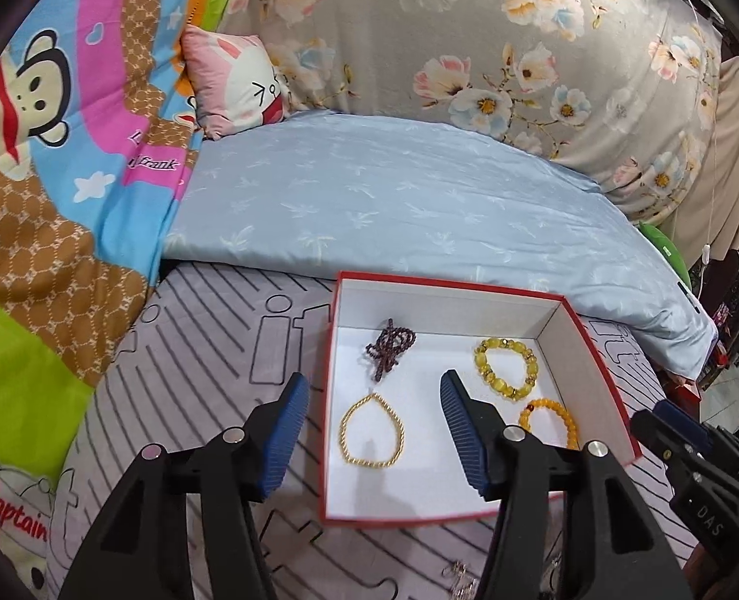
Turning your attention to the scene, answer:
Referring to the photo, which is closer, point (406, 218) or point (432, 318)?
point (432, 318)

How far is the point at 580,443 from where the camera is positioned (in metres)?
0.199

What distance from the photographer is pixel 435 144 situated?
761 mm

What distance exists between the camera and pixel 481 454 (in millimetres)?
70

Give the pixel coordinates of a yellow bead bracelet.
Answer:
(507,368)

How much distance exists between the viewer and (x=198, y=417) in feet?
0.615

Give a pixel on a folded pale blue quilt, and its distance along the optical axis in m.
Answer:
(397, 197), 0.430 m

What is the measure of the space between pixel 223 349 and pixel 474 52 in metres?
1.029

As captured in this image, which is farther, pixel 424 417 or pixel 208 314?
pixel 208 314

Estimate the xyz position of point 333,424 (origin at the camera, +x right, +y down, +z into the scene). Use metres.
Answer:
(-0.027, 0.091, 0.205)

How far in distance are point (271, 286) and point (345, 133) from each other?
604 mm

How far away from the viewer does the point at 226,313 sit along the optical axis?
0.268 m

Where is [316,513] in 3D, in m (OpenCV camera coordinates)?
(-0.035, 0.138, 0.155)

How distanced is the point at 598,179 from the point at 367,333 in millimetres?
1186

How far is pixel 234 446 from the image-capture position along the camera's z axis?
0.222ft

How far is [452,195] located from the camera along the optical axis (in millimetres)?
483

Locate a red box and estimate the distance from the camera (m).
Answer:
(600,367), 0.197 m

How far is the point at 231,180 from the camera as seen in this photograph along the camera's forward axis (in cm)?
41.0

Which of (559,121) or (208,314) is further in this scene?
(559,121)

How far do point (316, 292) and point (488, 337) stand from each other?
184 mm

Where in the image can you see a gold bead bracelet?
[372, 431]
